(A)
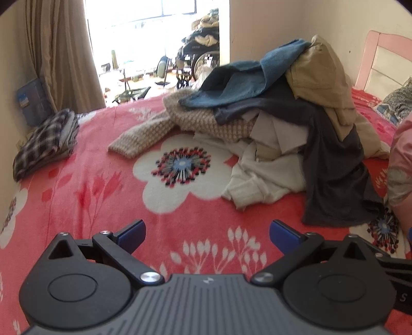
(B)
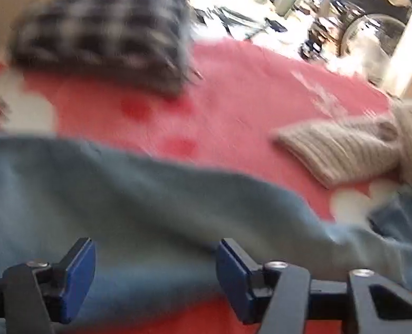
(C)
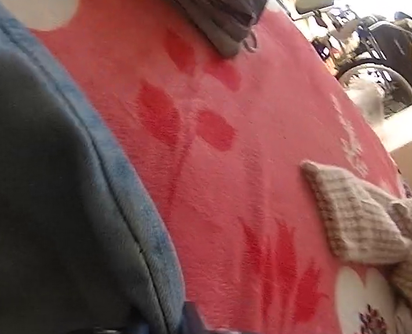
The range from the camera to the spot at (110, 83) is 28.4cm.
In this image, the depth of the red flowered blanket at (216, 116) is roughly 37.2cm.
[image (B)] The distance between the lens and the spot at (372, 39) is 192.2cm.
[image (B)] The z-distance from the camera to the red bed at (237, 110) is 56.9cm.
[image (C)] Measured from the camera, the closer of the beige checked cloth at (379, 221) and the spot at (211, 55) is the spot at (211, 55).
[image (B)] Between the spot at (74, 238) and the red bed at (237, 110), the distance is 33.9cm.
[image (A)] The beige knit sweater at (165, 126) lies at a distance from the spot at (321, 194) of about 39.1cm.
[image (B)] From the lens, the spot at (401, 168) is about 56.6cm away.
